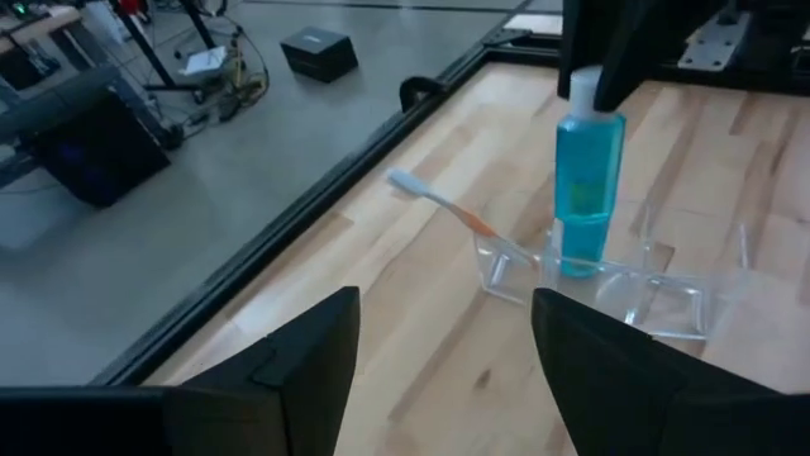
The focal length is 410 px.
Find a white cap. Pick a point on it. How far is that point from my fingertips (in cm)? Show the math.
Where the fingertips would meet: at (446, 303), depth ≈ 11.0 cm
White cap: at (586, 75), depth ≈ 20.4 cm
Ahead = object depth − fingertip depth = 20.4 − 11.0 = 9.4 cm
Right of the fingertips ≈ 7.9 cm
Down from the fingertips ≈ -9.7 cm
Straight-line distance = √(ahead² + right² + down²) = √(9.4² + 7.9² + (-9.7)²) = 15.6 cm
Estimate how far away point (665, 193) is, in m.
0.417
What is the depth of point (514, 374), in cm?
32.7
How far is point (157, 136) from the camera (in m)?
2.565
